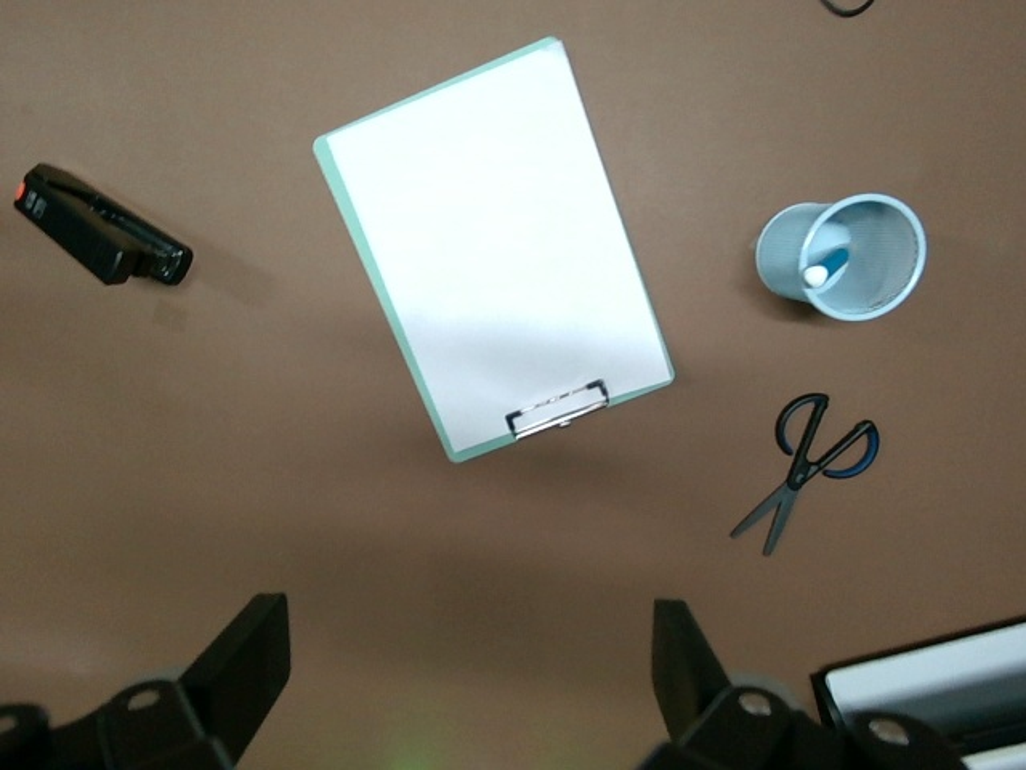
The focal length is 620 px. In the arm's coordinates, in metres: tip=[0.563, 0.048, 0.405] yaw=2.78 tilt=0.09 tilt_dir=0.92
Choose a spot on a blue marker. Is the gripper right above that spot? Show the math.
Blue marker: at (818, 273)
Where the gripper would land: (512, 362)
Gap right in the image ~ 0.216 m
Gap up in the image ~ 0.079 m
Image right, in the arm's axes = (cos(yaw), sin(yaw)) = (cos(2.78), sin(2.78)) = (-0.935, 0.354)
Image up, in the arm's axes = (-sin(yaw), cos(yaw)) = (-0.354, -0.935)
Move = gap right * image right + gap up * image up = 0.216 * (-0.935, 0.354) + 0.079 * (-0.354, -0.935) = (-0.230, 0.003) m
New position = tip + move = (0.563, 0.048) + (-0.230, 0.003) = (0.333, 0.051) m
Distance to move = sqrt((-0.230)**2 + 0.003**2) = 0.230 m
Lined up (within 0.02 m)? 0.230 >= 0.02, so no
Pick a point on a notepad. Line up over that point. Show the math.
Notepad: at (472, 191)
Where the gripper would land: (512, 362)
Gap right in the image ~ -0.032 m
Gap up in the image ~ 0.148 m
Image right, in the arm's axes = (cos(yaw), sin(yaw)) = (cos(2.78), sin(2.78)) = (-0.935, 0.354)
Image up, in the arm's axes = (-sin(yaw), cos(yaw)) = (-0.354, -0.935)
Move = gap right * image right + gap up * image up = -0.032 * (-0.935, 0.354) + 0.148 * (-0.354, -0.935) = (-0.022, -0.150) m
New position = tip + move = (0.563, 0.048) + (-0.022, -0.150) = (0.541, -0.102) m
Distance to move = sqrt((-0.022)**2 + (-0.150)**2) = 0.152 m
Lined up before moving (within 0.02 m)? 0.152 >= 0.02, so no
